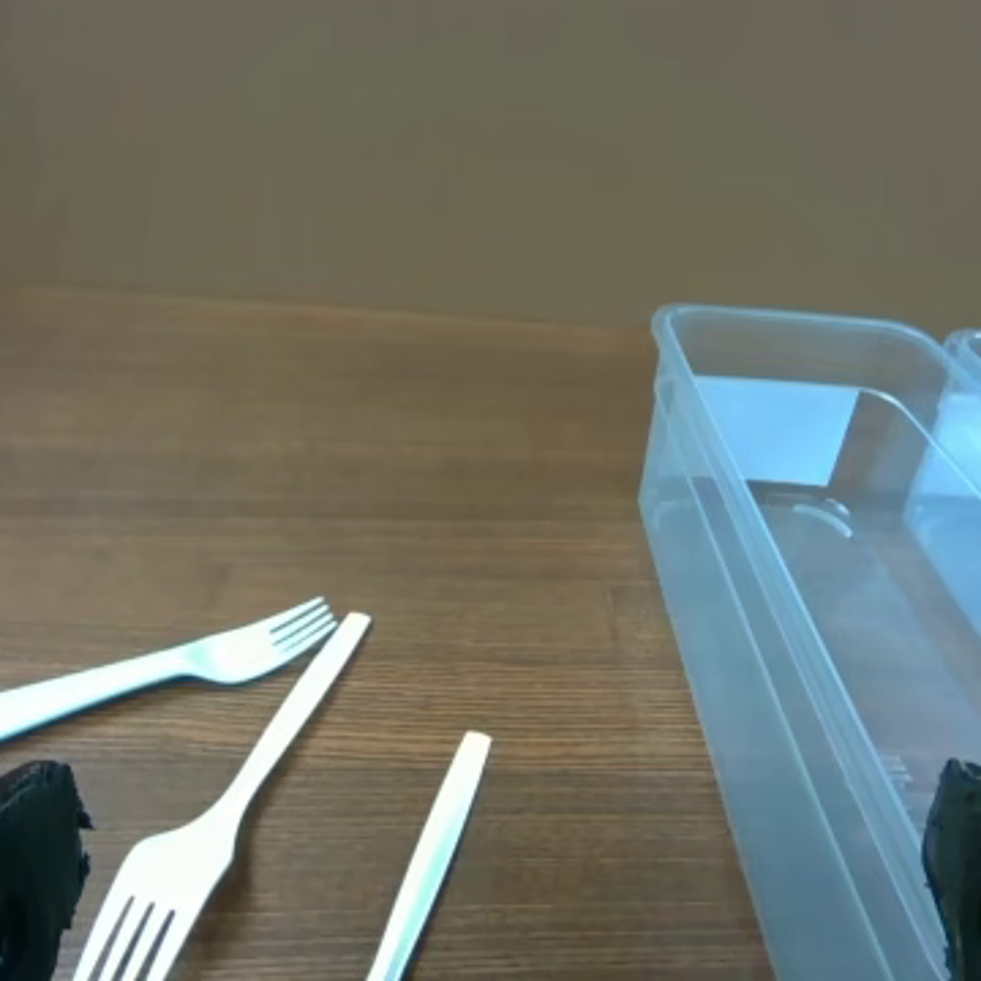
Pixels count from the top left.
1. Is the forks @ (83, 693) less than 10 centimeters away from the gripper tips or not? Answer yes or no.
no
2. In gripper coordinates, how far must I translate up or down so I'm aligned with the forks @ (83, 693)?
down by 12.4 centimeters
